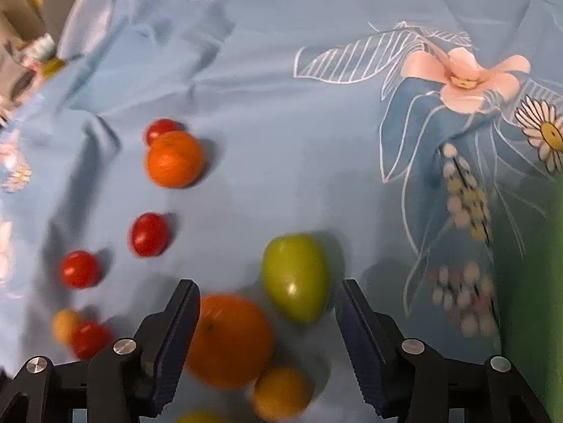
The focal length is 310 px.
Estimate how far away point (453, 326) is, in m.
0.104
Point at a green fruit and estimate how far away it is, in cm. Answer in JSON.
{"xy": [295, 268], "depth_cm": 13.8}
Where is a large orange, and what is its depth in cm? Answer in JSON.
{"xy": [233, 340], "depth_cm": 12.1}
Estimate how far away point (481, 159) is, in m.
0.147
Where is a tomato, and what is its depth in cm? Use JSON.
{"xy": [148, 231], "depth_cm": 18.6}
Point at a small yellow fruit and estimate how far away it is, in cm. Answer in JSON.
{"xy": [281, 395], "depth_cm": 11.7}
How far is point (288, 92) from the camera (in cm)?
21.8
